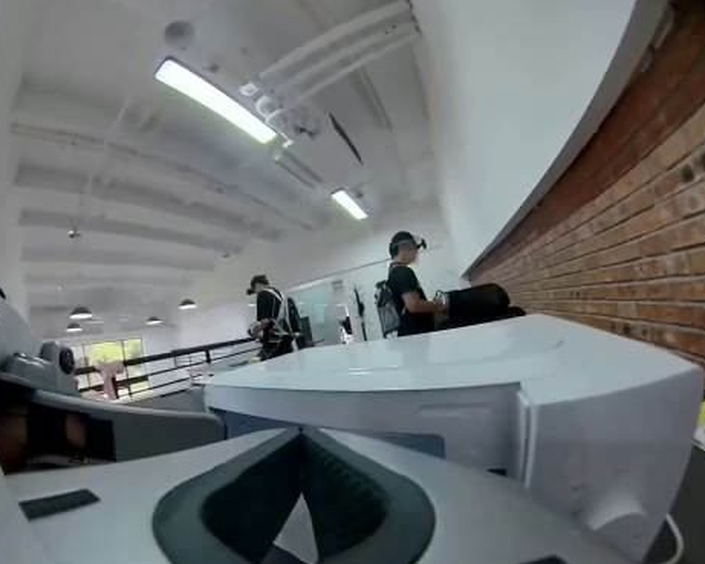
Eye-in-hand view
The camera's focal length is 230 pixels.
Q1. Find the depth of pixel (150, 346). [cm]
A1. Pixel (150, 346) appears at a camera distance of 372.3 cm.

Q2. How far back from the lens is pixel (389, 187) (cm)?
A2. Along the camera's viewing axis, pixel (389, 187) is 407.4 cm out.

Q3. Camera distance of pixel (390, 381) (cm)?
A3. Pixel (390, 381) has a depth from the camera of 15.4 cm.

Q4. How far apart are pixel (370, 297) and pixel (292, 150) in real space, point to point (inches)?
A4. Going straight from pixel (370, 297) to pixel (292, 150) covers 131.7 in.

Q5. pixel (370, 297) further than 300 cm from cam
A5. yes

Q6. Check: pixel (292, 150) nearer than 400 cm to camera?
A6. yes

